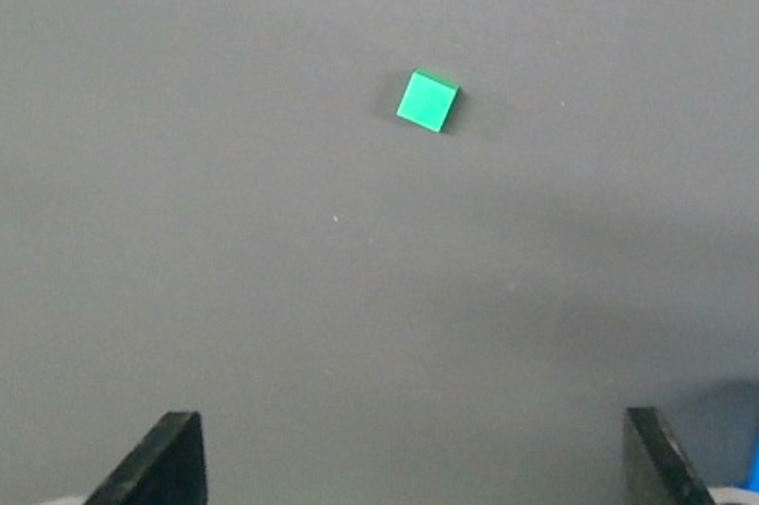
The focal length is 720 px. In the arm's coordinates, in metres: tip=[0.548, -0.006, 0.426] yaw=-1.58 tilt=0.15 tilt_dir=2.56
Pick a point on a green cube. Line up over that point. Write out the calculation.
Green cube: at (428, 98)
Spot straight below the gripper: (492, 147)
Offset right in the picture ≈ -0.048 m
Offset up in the picture ≈ 0.042 m
Picture right, in the arm's axes = (cos(yaw), sin(yaw)) = (cos(-1.58), sin(-1.58)) = (-0.009, -1.000)
Picture up, in the arm's axes = (-sin(yaw), cos(yaw)) = (1.000, -0.009)
Move = offset right × picture right + offset up × picture up = -0.048 × (-0.009, -1.000) + 0.042 × (1.000, -0.009) = (0.042, 0.048) m
Goal = tip + move = (0.548, -0.006) + (0.042, 0.048) = (0.590, 0.042) m
Length of the move = √(0.042² + 0.048²) = 0.064 m
Lined up to begin with (within 0.02 m)? 0.064 ≥ 0.02, so no
